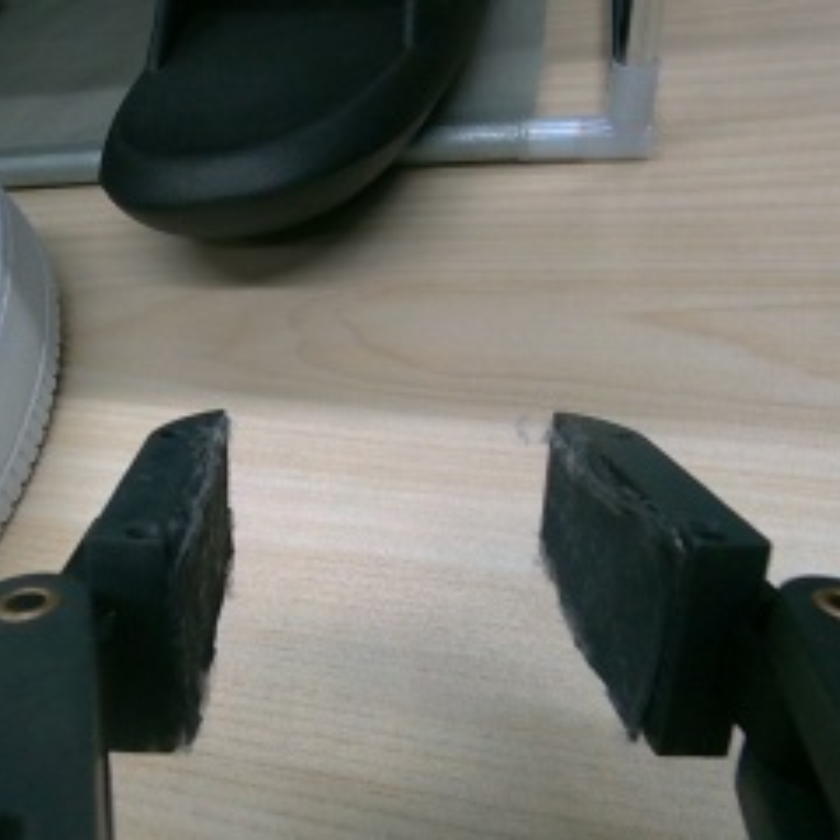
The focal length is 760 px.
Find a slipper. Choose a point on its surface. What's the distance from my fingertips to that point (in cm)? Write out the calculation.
Where the fingertips would meet: at (381, 463), depth ≈ 11.2 cm
Slipper: at (281, 96), depth ≈ 19.6 cm
Ahead = object depth − fingertip depth = 19.6 − 11.2 = 8.4 cm
Right of the fingertips ≈ -1.9 cm
Down from the fingertips ≈ -9.0 cm
Straight-line distance = √(ahead² + right² + down²) = √(8.4² + (-1.9)² + (-9.0)²) = 12.5 cm
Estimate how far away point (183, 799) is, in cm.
12.2
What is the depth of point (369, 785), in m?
0.118
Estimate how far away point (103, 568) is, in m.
0.071
